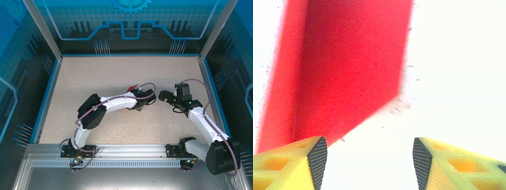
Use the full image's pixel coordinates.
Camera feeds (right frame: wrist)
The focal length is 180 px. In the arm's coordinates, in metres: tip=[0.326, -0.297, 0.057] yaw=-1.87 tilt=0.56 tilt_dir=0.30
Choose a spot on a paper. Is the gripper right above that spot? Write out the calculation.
Paper: at (345, 53)
Going straight down, the gripper lands at: (390, 123)
Gap right in the picture ≈ -0.035 m
Gap up in the picture ≈ 0.055 m
Picture right, in the arm's axes = (cos(yaw), sin(yaw)) = (cos(-1.87), sin(-1.87)) = (-0.295, -0.956)
Picture up, in the arm's axes = (-sin(yaw), cos(yaw)) = (0.956, -0.295)
Move = gap right × picture right + gap up × picture up = -0.035 × (-0.295, -0.956) + 0.055 × (0.956, -0.295) = (0.063, 0.017) m
Goal = tip + move = (0.326, -0.297) + (0.063, 0.017) = (0.389, -0.280) m
Length of the move = √(0.063² + 0.017²) = 0.065 m
Lined up (within 0.02 m)? 0.065 ≥ 0.02, so no
